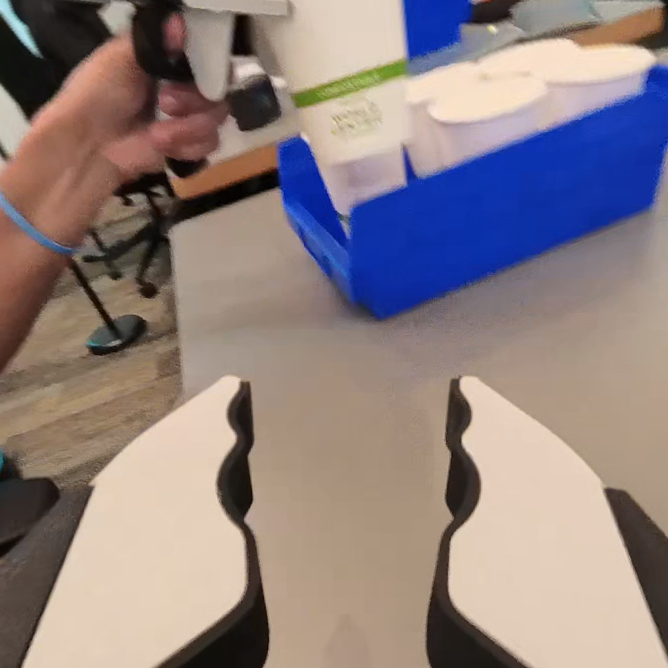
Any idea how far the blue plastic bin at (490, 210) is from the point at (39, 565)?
16.0 inches.
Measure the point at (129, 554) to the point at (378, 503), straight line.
9.3 inches.
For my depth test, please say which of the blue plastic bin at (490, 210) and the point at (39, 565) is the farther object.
The blue plastic bin at (490, 210).
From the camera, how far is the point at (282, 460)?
13.5 inches.
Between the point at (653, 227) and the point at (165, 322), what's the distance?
79.7 inches.
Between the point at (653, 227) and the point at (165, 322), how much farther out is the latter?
70.4 inches.
